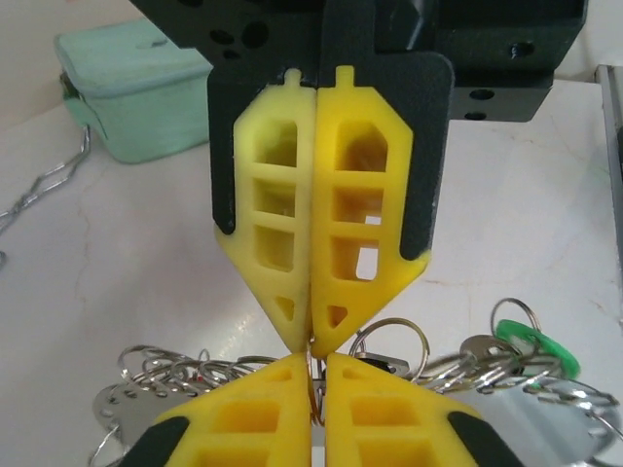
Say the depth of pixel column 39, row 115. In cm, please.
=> approx. 54cm
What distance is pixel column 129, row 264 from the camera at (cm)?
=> approx. 31cm
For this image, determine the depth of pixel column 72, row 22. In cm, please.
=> approx. 59cm
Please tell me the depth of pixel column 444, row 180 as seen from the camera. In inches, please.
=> approx. 14in
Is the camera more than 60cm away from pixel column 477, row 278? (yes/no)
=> no
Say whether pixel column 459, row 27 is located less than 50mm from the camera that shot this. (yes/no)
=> no
